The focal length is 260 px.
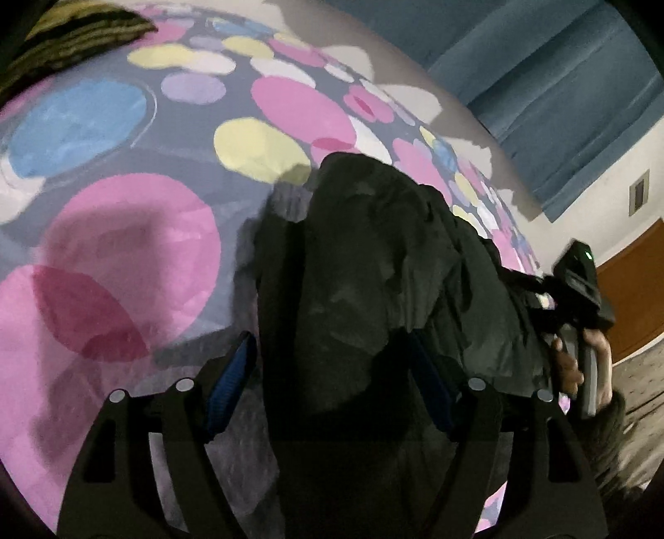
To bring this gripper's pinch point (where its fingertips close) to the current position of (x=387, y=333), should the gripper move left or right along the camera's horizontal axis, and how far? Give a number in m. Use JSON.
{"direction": "right", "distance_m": 0.025}

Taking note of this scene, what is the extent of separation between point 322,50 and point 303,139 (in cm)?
59.0

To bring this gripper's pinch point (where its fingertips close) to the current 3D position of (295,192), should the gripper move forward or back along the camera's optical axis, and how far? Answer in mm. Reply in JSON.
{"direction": "forward", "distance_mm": 70}

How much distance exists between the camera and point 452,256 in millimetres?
150

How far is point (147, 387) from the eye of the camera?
8.2cm

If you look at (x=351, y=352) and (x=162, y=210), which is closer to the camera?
(x=351, y=352)

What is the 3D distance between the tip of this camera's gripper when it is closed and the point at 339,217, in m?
0.06

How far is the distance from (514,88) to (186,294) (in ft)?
3.10

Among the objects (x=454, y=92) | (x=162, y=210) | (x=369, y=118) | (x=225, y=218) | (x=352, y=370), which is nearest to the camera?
(x=352, y=370)

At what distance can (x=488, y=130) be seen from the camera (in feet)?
2.09

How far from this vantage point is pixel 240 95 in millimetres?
226

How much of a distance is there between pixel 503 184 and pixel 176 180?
1257mm

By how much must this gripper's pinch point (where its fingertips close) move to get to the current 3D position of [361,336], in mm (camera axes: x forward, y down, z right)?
(-29, -7, 13)

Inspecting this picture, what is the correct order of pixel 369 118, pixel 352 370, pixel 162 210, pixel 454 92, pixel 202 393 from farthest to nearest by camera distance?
pixel 454 92
pixel 369 118
pixel 162 210
pixel 352 370
pixel 202 393

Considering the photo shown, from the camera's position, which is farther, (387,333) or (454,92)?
(454,92)

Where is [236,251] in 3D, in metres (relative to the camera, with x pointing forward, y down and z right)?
(0.142, -0.010, -0.054)

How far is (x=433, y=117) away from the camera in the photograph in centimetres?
73.4

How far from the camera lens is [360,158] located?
0.16 meters

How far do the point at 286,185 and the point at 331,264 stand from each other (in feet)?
0.37

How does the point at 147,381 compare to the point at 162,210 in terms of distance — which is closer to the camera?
the point at 147,381

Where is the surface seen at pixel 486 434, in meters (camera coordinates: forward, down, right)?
(0.049, 0.045, 0.042)

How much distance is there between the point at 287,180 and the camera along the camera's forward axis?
0.20 meters

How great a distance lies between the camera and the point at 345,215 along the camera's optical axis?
0.13 meters

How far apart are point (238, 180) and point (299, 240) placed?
0.252 feet

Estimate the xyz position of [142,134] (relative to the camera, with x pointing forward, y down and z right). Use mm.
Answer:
(135, -101, -142)

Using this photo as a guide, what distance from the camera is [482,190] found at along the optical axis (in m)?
0.67

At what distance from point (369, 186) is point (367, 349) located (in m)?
0.10
